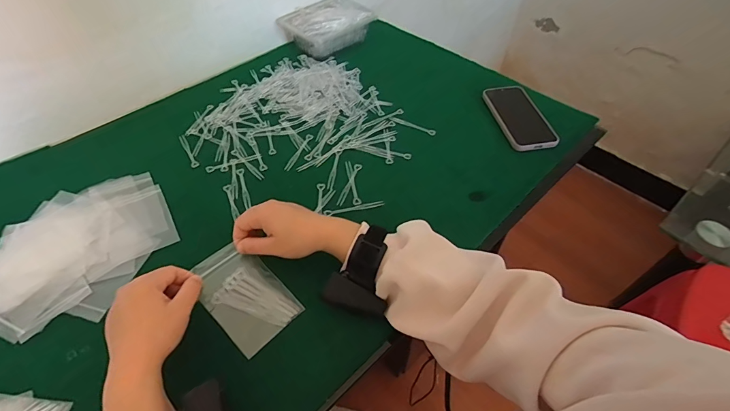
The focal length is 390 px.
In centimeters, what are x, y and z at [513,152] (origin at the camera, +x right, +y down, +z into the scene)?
(24.0, -8.7, 62.6)

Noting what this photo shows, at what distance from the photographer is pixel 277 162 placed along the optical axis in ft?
1.986

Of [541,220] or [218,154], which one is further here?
[541,220]

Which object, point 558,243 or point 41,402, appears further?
point 558,243

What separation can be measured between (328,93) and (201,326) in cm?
44.1

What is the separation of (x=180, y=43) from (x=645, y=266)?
1.641m

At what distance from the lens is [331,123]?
2.175ft

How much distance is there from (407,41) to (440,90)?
18.1 centimetres

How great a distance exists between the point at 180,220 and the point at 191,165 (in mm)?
106

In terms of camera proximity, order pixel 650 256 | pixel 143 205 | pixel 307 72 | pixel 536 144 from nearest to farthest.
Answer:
pixel 143 205 < pixel 536 144 < pixel 307 72 < pixel 650 256

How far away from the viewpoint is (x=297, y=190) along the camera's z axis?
1.866ft

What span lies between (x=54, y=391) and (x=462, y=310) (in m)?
0.422

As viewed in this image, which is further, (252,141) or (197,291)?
(252,141)

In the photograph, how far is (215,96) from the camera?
0.715 meters

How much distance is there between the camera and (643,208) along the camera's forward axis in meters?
1.467

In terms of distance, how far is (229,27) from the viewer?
2.507ft

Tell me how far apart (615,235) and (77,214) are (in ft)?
5.372

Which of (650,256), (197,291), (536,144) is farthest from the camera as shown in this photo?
(650,256)

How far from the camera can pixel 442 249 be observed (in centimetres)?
43.1

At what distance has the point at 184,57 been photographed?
2.459 feet

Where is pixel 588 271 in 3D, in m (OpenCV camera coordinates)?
(0.840, 0.247, 1.450)

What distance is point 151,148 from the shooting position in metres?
0.619

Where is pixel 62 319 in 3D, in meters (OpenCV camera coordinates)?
(-0.344, 0.130, 0.439)
